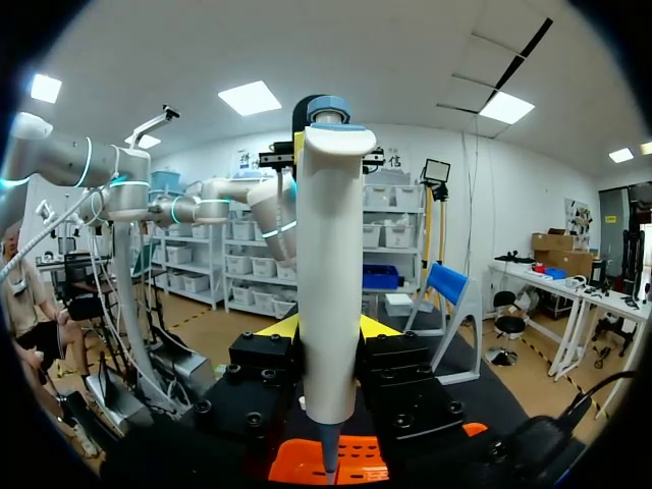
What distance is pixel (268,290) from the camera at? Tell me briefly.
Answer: Depth: 2.60 m.
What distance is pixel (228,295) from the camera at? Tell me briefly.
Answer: Depth: 2.64 m.
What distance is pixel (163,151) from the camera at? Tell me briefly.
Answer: Depth: 3.11 m.
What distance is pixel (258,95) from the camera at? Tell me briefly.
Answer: Depth: 1.94 m.
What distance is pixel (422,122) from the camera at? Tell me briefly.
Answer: Depth: 2.45 m.
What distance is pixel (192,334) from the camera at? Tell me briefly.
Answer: Depth: 1.76 m.
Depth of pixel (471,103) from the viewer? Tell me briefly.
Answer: Estimated at 1.71 m.
